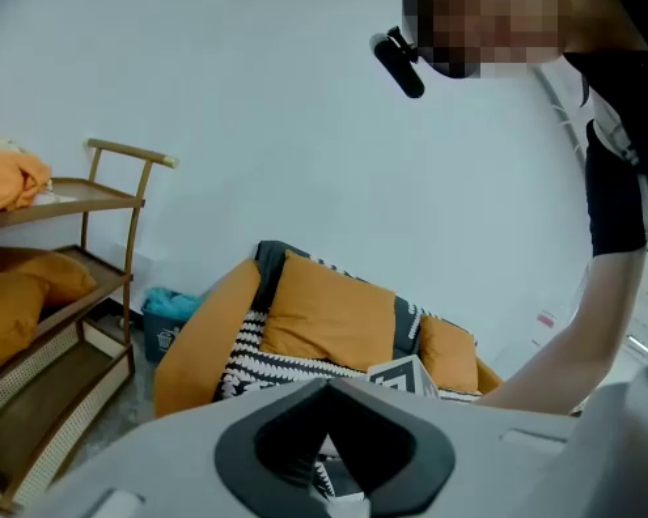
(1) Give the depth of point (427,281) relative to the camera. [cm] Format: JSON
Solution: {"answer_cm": 103}
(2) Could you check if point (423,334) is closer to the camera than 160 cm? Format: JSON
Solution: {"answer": true}
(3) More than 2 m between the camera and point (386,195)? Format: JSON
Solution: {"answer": false}
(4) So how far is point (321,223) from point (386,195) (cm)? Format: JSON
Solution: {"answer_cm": 33}
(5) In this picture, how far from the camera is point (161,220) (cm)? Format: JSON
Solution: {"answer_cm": 74}
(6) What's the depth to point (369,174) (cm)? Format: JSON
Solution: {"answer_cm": 85}
